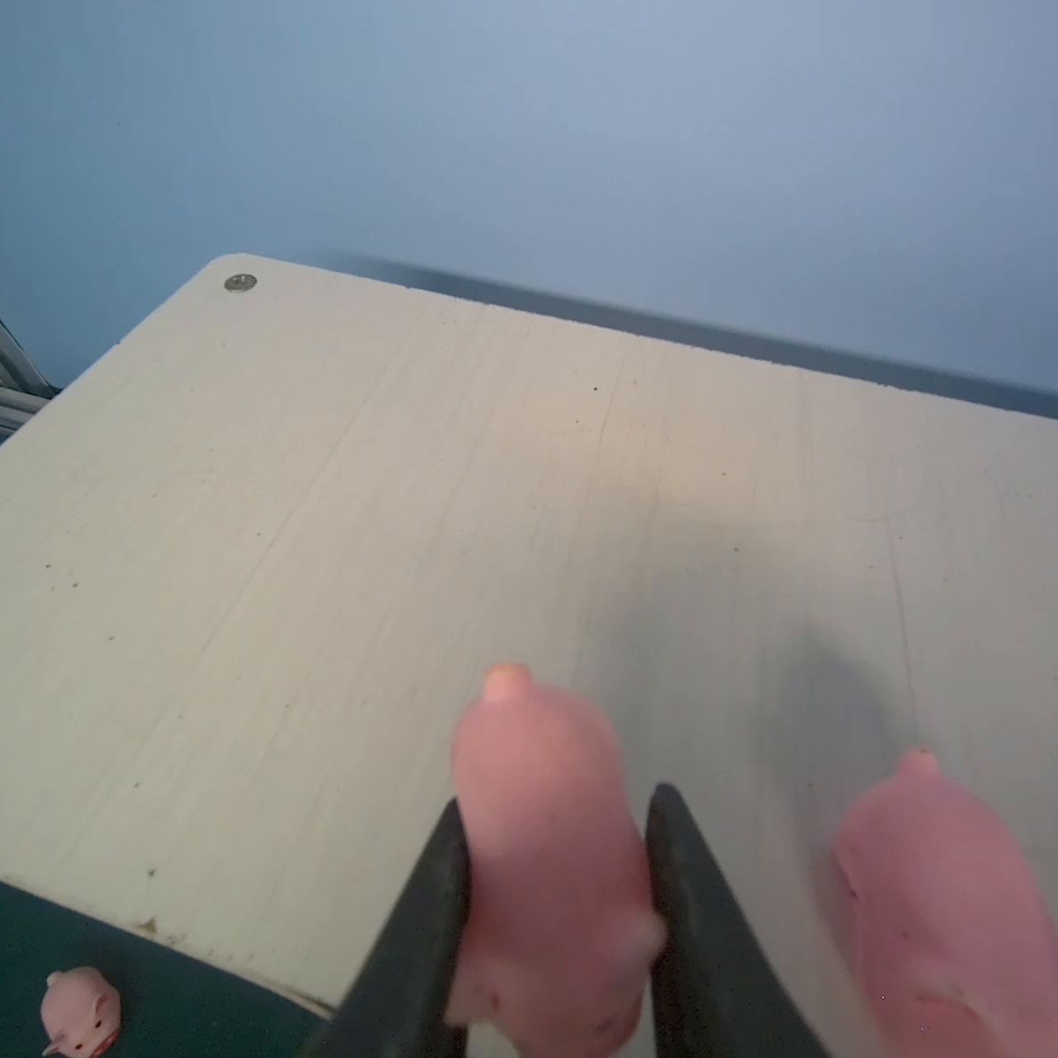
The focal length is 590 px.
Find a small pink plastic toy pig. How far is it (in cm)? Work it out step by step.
Position in the image: (972, 982)
Endpoints: (870, 1003), (1031, 876)
Apparent size = sqrt((1031 - 870)^2 + (1003 - 876)^2) = 205 px
Physical size ≈ 3.3 cm
Depth = focal length * physical size / apparent size = 590 * 3.3 / 205 = 9.5 cm
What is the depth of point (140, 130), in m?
0.358
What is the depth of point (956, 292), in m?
0.298
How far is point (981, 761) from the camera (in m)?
0.134
